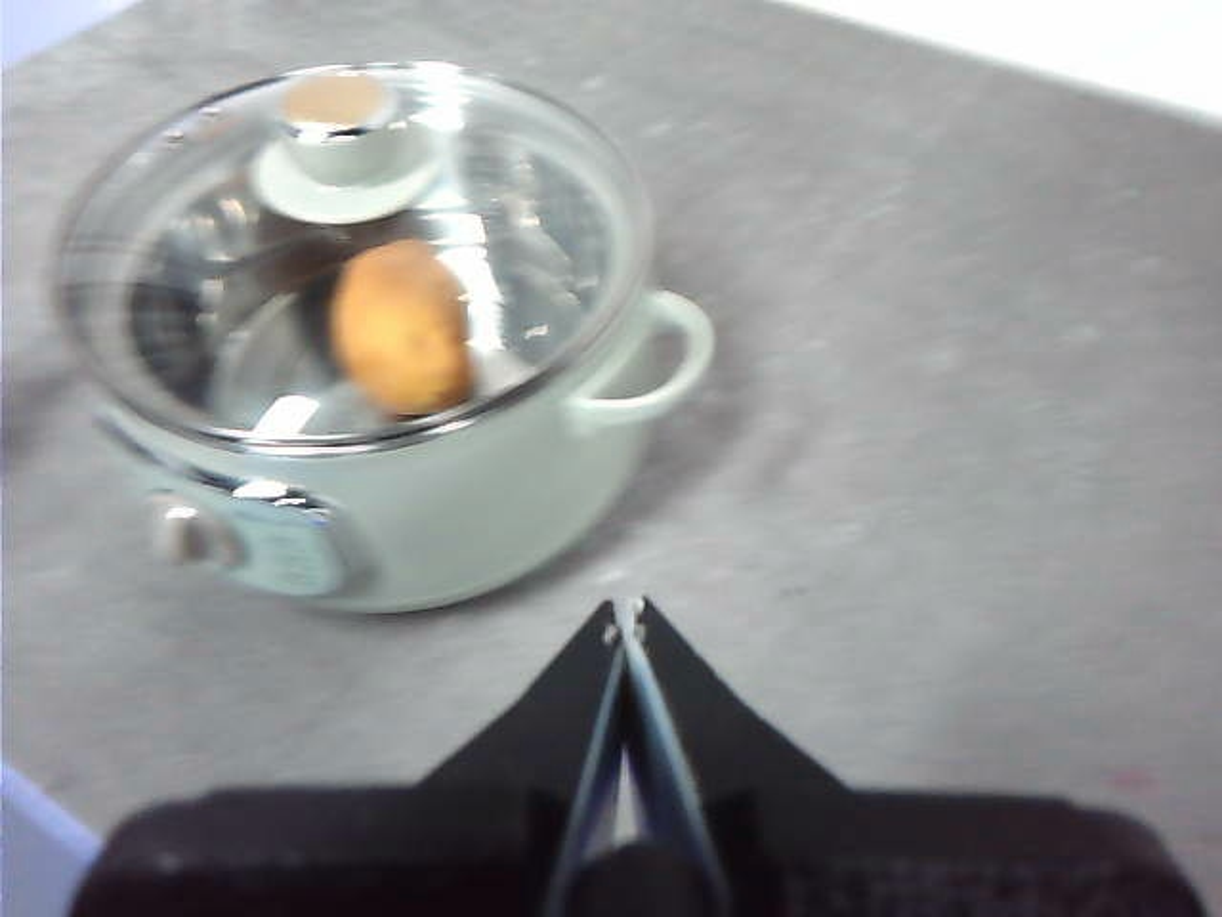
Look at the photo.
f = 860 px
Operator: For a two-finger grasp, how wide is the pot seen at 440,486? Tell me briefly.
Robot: The pot seen at 440,486: about 230 millimetres.
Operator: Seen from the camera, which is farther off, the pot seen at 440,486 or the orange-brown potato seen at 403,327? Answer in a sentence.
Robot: The orange-brown potato lies farther out.
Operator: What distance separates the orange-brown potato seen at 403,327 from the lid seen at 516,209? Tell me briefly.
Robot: 99 millimetres
